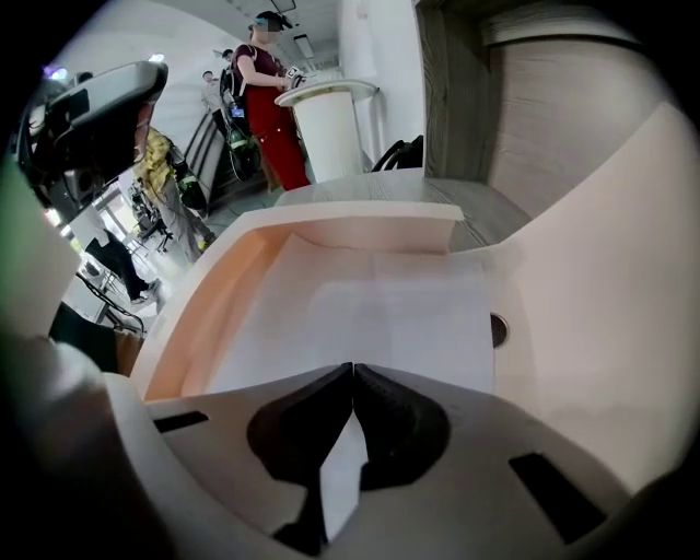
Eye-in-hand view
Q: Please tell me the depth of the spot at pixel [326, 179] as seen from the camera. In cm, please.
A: 88 centimeters.
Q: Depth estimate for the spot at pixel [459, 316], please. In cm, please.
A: 11 centimeters.
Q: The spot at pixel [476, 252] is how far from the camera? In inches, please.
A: 6 inches.
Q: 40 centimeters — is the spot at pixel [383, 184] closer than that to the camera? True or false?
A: True.
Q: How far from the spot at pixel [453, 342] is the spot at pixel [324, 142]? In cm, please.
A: 100 centimeters.
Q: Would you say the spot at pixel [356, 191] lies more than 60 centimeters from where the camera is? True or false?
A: False.
